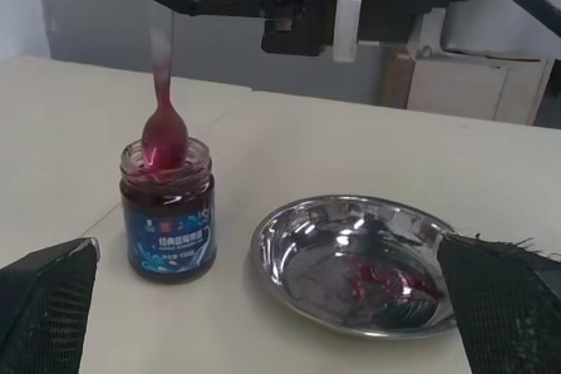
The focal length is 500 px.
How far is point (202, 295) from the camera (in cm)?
30.2
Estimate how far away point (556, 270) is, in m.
0.073
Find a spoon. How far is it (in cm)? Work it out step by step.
Pixel: (166, 137)
Opposite edges: (165, 8), (165, 168)
Apparent span = 168 - 8 = 160 px
Actual span ~ 8.6 cm
Depth = focal length * actual span / apparent span = 500 * 8.6 / 160 = 26.9 cm
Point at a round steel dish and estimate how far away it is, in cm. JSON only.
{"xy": [349, 260], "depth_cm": 33.0}
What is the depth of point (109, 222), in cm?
36.5
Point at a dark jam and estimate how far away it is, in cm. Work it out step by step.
Pixel: (168, 203)
Opposite edges: (123, 214), (214, 208)
Apparent span = sqrt((214 - 123)**2 + (214 - 208)**2) = 91 px
Actual span ~ 5.3 cm
Depth = focal length * actual span / apparent span = 500 * 5.3 / 91 = 29.1 cm
